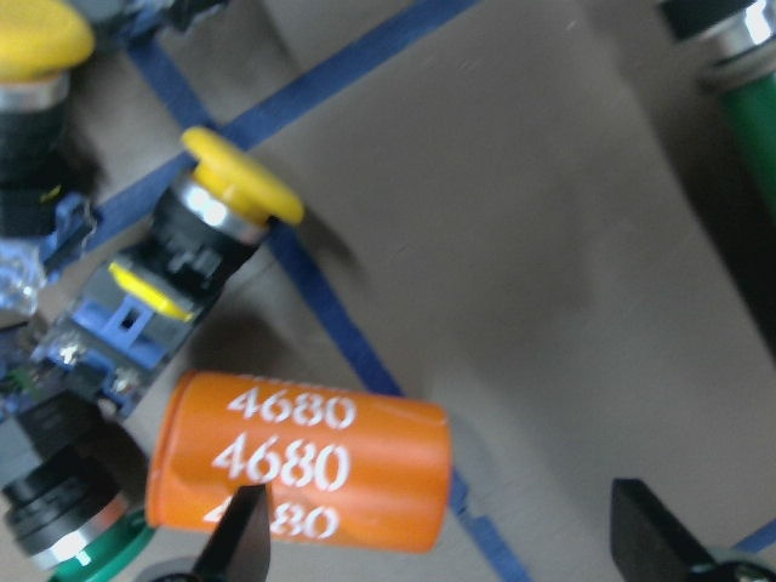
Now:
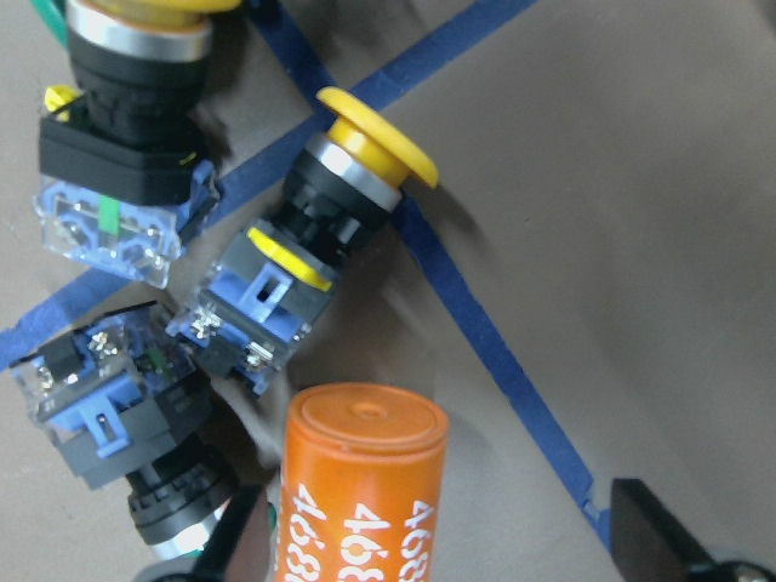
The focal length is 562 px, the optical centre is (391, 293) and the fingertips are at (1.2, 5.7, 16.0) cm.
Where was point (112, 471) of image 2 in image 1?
out of view
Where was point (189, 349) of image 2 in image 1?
[58, 371]
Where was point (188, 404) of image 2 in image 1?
[59, 421]
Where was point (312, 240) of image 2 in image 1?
[177, 272]
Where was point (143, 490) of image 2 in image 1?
[17, 505]
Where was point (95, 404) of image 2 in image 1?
out of view
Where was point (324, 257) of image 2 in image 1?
[186, 289]
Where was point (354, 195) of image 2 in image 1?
[214, 232]
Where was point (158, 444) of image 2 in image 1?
[24, 460]
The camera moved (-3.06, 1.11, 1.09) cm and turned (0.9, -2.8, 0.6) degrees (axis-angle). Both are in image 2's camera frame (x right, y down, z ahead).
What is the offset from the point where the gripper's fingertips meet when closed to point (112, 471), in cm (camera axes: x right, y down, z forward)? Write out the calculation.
Same point in image 1: out of view, so can't triangulate
Depth by eye ≈ 14.5 cm
Right of the camera = (x - centre x) × depth / focal length = (112 - 391) × 14.5 / 562 = -7.2 cm
Down from the camera = (y - centre y) × depth / focal length = (471 - 293) × 14.5 / 562 = 4.6 cm
Offset = (right, down, depth) - fingertips = (-7.2, 4.6, 14.5) - (1.2, 5.7, 16.0) = (-8.4, -1.1, -1.5) cm
Between the fingers? no
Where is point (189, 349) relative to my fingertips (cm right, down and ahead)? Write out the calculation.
Same point in image 1: (58, 371)
Lens distortion: small
Corrected for the turn = (58, 371) rotated by (-0.9, 2.8, -0.6) degrees = (94, 381)
Shift in x = 94 - 189 = -95 px
Pixels from centre = 94 - 391 = -297 px
Depth = (focal length × move right - pixels from centre × move ahead) / shift = (562 × (-3.06) - (-297) × 1.09) / (-95) = (-1719.72 - (-323.73)) / (-95) = -1395.99 / (-95) = 14.7 cm
Right of the camera = (x - centre x) × depth / focal length = (189 - 391) × 14.7 / 562 = -5.3 cm
Down from the camera = (y - centre y) × depth / focal length = (349 - 293) × 14.7 / 562 = 1.5 cm
Offset = (right, down, depth) - fingertips = (-5.3, 1.5, 14.7) - (1.2, 5.7, 16.0) = (-6.5, -4.2, -1.3) cm
Between the fingers? no
